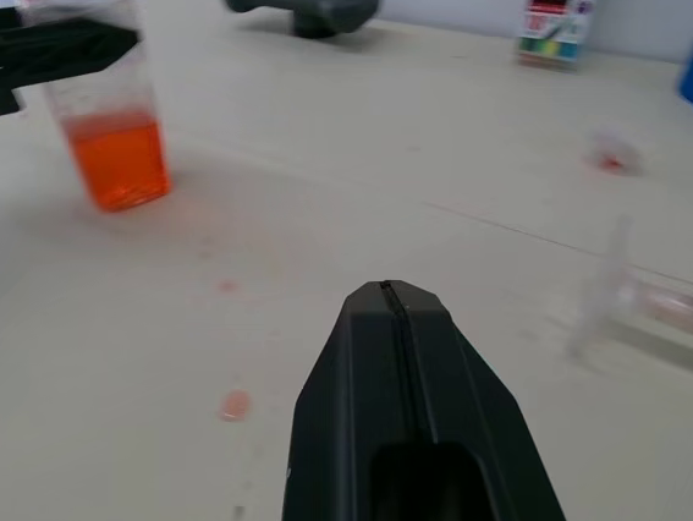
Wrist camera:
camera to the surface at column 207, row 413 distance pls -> Approx. 21.4 cm
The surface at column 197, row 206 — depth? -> Approx. 33.4 cm
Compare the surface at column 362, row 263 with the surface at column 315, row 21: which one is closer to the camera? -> The surface at column 362, row 263
